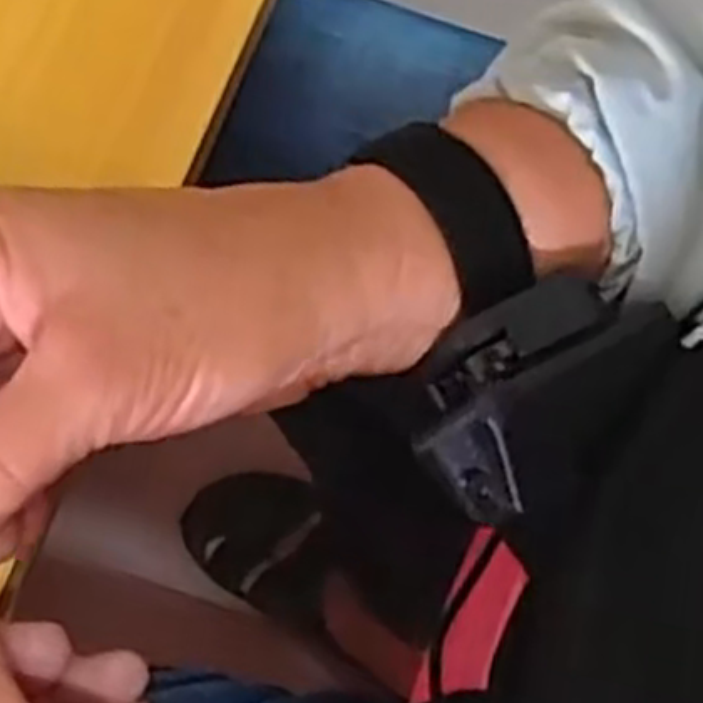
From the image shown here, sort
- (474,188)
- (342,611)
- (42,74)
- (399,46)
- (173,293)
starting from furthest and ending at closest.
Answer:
1. (342,611)
2. (399,46)
3. (42,74)
4. (474,188)
5. (173,293)

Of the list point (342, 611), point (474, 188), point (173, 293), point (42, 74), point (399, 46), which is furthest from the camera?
point (342, 611)

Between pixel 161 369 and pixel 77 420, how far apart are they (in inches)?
0.82

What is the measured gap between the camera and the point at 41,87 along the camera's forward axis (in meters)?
0.410

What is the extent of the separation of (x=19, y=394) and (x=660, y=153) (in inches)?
6.30

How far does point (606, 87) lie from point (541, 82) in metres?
0.016

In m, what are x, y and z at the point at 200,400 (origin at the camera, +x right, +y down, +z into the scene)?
(-0.033, 0.011, 0.260)

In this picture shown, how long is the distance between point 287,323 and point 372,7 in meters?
0.254

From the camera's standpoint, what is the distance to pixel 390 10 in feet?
1.572

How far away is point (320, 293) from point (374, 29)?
232 millimetres

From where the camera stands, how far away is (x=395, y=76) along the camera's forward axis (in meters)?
0.451

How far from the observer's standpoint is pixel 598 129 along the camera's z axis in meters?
0.291

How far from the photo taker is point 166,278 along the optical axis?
25.5 centimetres

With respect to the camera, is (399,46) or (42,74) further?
(399,46)

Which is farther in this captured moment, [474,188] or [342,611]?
[342,611]

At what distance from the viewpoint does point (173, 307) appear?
0.252m

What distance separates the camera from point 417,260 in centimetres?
27.4

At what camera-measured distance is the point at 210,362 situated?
256 millimetres

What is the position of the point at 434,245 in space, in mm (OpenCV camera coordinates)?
(19, -25, 276)

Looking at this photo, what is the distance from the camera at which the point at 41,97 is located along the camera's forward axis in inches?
16.13

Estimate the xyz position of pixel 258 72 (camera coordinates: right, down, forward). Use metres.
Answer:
(-0.035, -0.104, 0.443)

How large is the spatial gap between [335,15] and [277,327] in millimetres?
241

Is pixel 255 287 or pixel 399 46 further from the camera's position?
pixel 399 46
